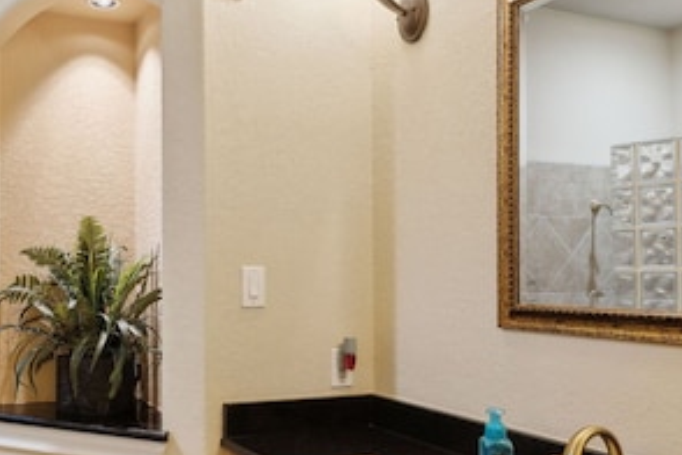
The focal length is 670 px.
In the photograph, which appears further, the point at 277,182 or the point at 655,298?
the point at 277,182

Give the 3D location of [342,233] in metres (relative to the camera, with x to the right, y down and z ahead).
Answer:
(-0.01, 0.02, 2.13)

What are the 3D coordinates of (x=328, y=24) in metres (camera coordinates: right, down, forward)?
(-0.06, -0.61, 2.17)

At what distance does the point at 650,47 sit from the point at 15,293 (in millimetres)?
1874

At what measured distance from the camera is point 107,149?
8.35 ft

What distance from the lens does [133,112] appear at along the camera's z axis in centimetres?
262

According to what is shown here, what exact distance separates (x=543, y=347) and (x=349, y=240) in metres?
0.68

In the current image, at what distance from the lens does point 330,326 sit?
2.08m

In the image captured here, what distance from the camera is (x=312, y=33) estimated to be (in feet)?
7.00

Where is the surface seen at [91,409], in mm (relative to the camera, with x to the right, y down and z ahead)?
(-793, 581, 1975)

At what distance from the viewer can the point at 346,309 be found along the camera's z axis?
212cm

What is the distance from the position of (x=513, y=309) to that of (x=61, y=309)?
1352 millimetres

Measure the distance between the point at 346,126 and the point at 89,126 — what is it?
1047mm

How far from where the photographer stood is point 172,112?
6.37 feet

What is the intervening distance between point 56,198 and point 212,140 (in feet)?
2.83

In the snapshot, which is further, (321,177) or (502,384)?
(321,177)

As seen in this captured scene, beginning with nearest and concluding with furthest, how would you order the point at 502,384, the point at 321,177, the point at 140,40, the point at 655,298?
the point at 655,298 → the point at 502,384 → the point at 321,177 → the point at 140,40

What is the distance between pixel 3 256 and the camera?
7.28 ft

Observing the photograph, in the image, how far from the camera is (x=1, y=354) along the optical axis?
6.93 ft

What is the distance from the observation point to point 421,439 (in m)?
1.93

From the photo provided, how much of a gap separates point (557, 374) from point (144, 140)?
65.0 inches

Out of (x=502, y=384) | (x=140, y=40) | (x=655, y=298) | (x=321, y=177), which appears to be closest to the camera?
(x=655, y=298)

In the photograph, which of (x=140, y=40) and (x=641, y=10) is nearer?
(x=641, y=10)
